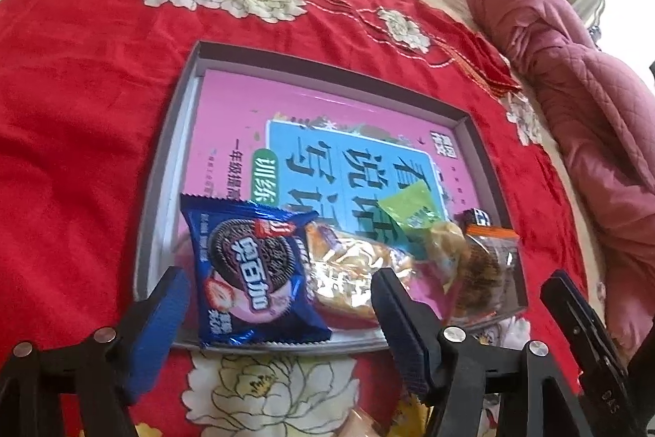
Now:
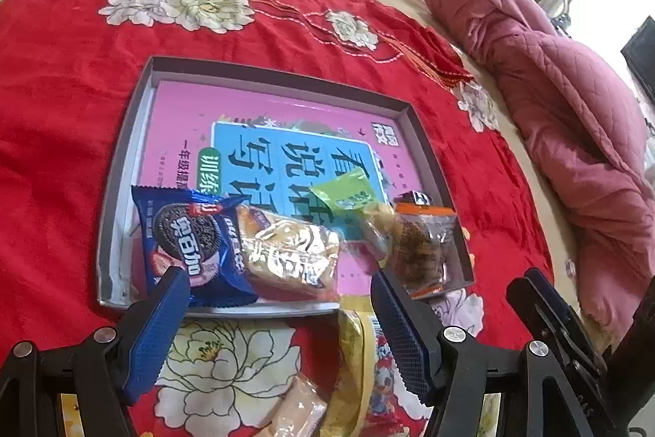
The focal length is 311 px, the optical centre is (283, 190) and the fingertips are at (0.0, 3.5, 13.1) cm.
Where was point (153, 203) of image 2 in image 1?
[208, 218]
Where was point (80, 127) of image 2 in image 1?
[112, 117]
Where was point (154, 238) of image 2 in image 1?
[210, 262]
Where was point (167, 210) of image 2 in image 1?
[227, 228]
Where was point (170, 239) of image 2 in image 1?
[230, 264]
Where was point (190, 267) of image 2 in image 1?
[255, 299]
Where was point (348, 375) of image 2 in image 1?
[410, 410]
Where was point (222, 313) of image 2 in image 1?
[284, 347]
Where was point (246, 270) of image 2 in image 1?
[315, 300]
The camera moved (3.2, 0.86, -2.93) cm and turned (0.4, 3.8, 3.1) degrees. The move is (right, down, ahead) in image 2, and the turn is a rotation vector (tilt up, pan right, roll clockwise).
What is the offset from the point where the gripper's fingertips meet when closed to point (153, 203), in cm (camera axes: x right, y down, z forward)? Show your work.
In image 1: (208, 218)
Lens distortion: too large to triangulate
Depth ≈ 17.3 cm
Right of the camera ≈ -7.7 cm
Down from the camera ≈ 0.8 cm
From the fingertips = (right, down, depth) − fingertips = (-7.7, 0.8, 17.3) − (0.0, 3.5, 13.1) = (-7.7, -2.7, 4.2) cm
Between the fingers? no
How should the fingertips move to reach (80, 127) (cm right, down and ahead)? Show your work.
In image 1: (112, 117)
Lens distortion: too large to triangulate
Depth ≈ 21.4 cm
Right of the camera ≈ -16.8 cm
Down from the camera ≈ -5.2 cm
From the fingertips = (right, down, depth) − fingertips = (-16.8, -5.2, 21.4) − (0.0, 3.5, 13.1) = (-16.8, -8.7, 8.3) cm
Between the fingers? no
